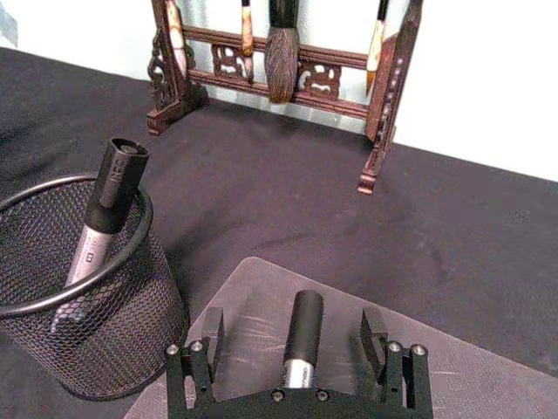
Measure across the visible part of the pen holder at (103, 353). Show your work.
Real size ≈ 12.4 cm
Edges: (47, 183), (120, 396)
Apparent size = √((120 − 47)² + (396 − 183)²) = 225 px
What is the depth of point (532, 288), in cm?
24.1
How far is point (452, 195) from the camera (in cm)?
31.6
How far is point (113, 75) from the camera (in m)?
0.53
